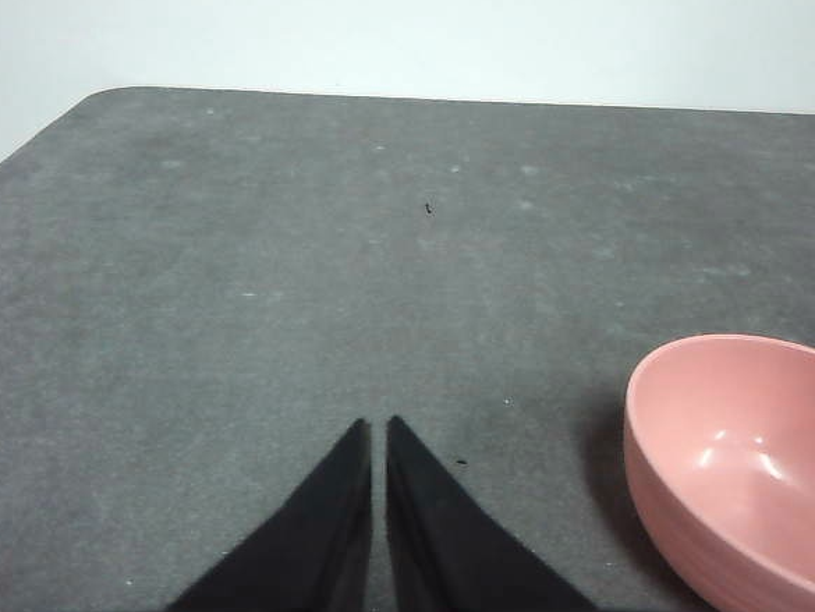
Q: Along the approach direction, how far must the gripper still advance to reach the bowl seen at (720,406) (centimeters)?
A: 12.4cm
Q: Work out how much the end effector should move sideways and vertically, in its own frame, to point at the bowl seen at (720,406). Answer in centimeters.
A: right 14.0cm and down 6.8cm
